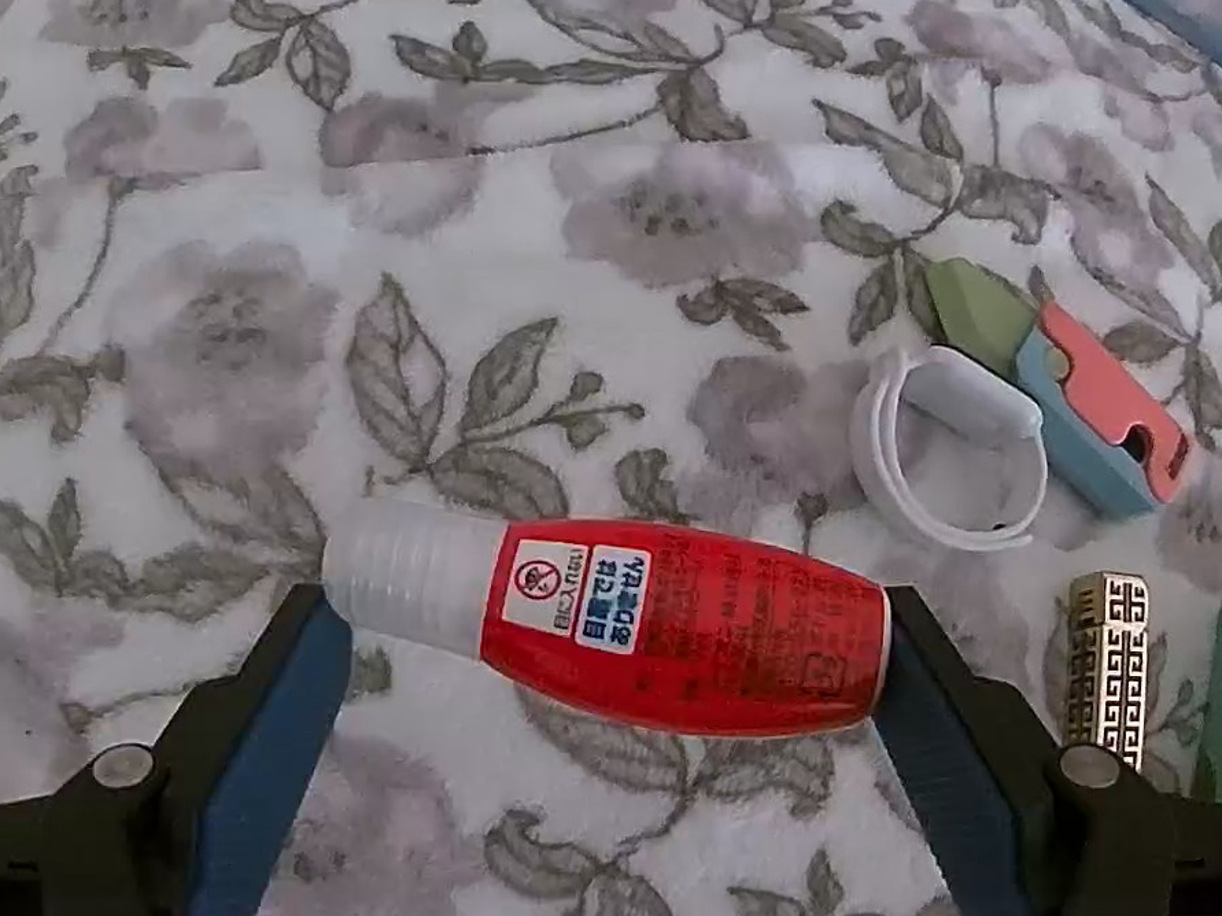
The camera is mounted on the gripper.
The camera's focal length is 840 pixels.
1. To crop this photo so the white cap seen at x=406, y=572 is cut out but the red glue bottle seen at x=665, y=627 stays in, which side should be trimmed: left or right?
Left
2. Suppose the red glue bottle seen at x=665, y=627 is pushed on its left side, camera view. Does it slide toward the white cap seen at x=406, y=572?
No
